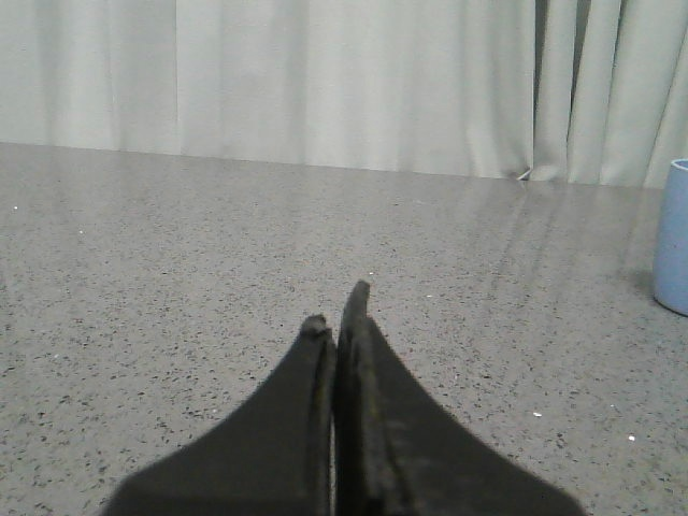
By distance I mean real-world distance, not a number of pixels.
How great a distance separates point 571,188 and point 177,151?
1.906 feet

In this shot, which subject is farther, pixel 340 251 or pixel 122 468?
pixel 340 251

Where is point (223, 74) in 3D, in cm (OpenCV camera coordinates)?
(-17.0, -22.2, 73.8)

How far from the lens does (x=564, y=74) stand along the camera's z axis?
75.2 centimetres

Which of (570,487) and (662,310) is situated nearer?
(570,487)

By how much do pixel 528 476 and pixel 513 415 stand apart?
0.731 ft

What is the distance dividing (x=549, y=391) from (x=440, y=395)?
0.062m

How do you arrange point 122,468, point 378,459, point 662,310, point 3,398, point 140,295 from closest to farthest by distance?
point 378,459 < point 122,468 < point 3,398 < point 140,295 < point 662,310

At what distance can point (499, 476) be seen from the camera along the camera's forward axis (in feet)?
0.206

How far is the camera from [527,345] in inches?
13.17

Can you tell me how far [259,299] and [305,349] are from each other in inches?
10.67

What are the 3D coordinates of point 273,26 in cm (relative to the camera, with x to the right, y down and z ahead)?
(-9.7, -28.3, 72.1)

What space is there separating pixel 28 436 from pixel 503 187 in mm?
656

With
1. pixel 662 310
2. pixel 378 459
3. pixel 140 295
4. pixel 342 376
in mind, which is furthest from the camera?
pixel 662 310

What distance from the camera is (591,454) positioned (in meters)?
0.245

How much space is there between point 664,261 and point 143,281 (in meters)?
0.382

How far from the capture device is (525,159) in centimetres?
79.1

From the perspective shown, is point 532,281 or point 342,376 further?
point 532,281

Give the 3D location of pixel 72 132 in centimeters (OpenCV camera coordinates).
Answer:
(-39.6, -14.8, 77.4)

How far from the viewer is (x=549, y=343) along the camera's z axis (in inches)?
13.30

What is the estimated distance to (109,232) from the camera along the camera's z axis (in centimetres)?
46.7

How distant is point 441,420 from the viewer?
0.255 feet

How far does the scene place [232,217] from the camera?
0.532m
